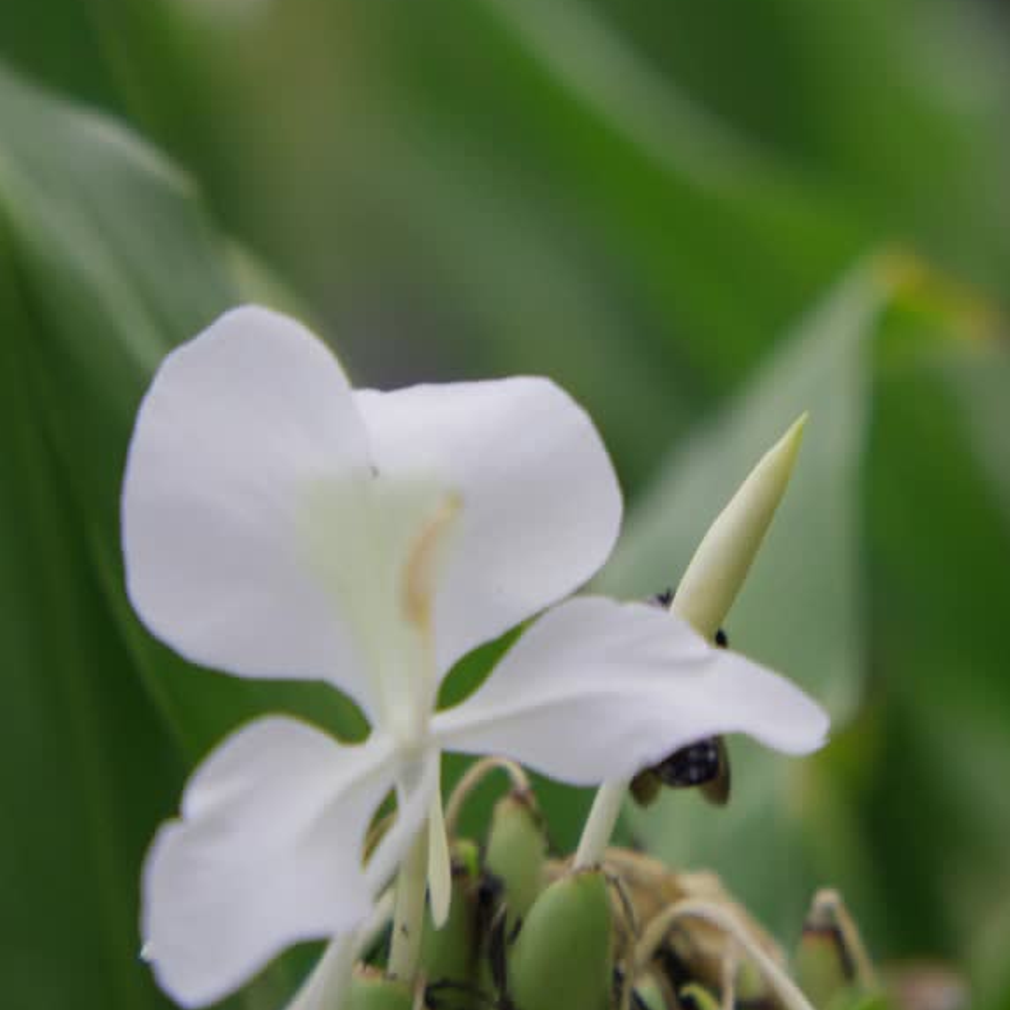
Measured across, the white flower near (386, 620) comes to 8.7 cm.
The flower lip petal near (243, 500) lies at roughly 35.5 cm from the camera.
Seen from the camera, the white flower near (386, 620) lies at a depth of 36.4 cm.
